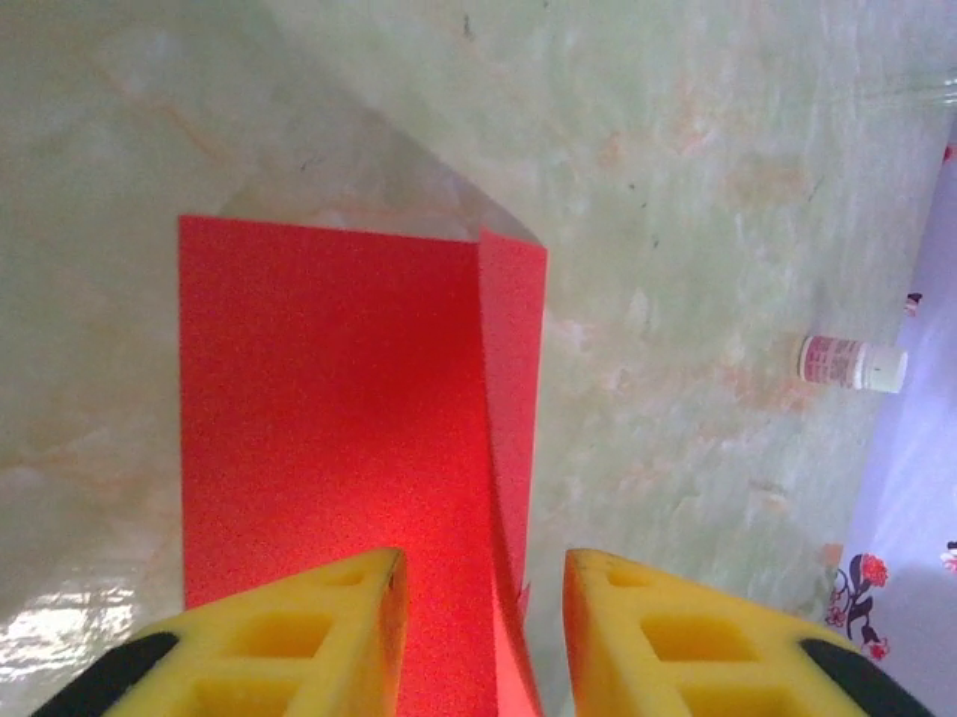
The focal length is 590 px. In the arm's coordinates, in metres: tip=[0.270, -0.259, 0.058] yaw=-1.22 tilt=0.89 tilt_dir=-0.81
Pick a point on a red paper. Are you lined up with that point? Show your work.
Red paper: at (347, 387)
Spot straight below the gripper: (338, 473)
Gap right in the picture ≈ 0.003 m
Gap up in the picture ≈ 0.018 m
Picture right, in the arm's axes = (cos(yaw), sin(yaw)) = (cos(-1.22), sin(-1.22)) = (0.344, -0.939)
Picture up, in the arm's axes = (-sin(yaw), cos(yaw)) = (0.939, 0.344)
Move = gap right · picture right + gap up · picture up = 0.003 · (0.344, -0.939) + 0.018 · (0.939, 0.344) = (0.018, 0.003) m
Goal = tip + move = (0.270, -0.259) + (0.018, 0.003) = (0.288, -0.256) m
Distance to move = √(0.018² + 0.003²) = 0.018 m
Lined up (within 0.02 m)? 0.018 < 0.02, so yes
